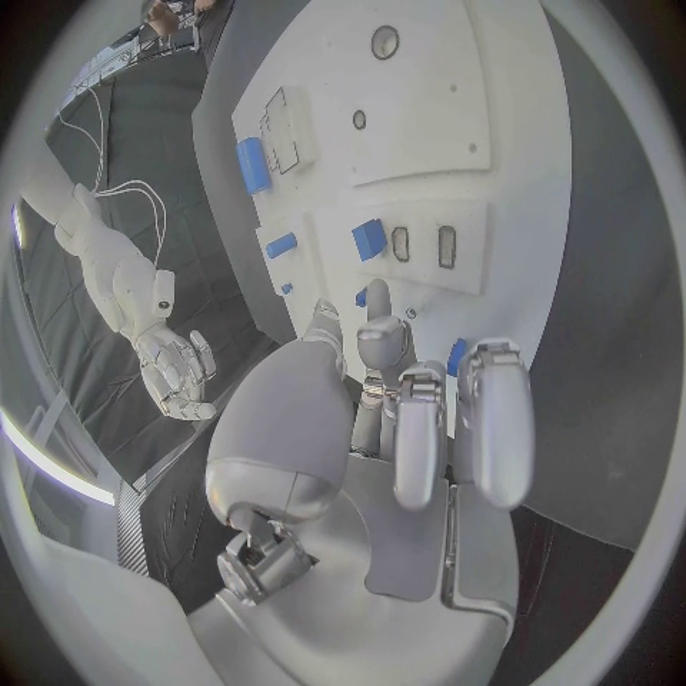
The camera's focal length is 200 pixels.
Less than 0.3 m from the camera: is that where the gear located at (458, 353) is? Reply YES or NO. Answer: YES
how far apart the gear located at (458, 353) and pixel (442, 337)
Use metres. Answer: 0.024
Which of pixel (287, 192) and pixel (187, 226) is the camera farther from? Answer: pixel (187, 226)
Depth of pixel (353, 247) from the viewer in metres? Answer: 0.183
Along the viewing direction, how far away is pixel (375, 250) in metres? Answer: 0.140
How far off is pixel (336, 210) from whoever took this picture in metres? Answer: 0.174
Please tell me the depth of pixel (375, 215) as seen from the camera. Use metres. Answer: 0.144
Is pixel (442, 337) out past 0.4 m from the camera? Reply YES or NO. Answer: NO
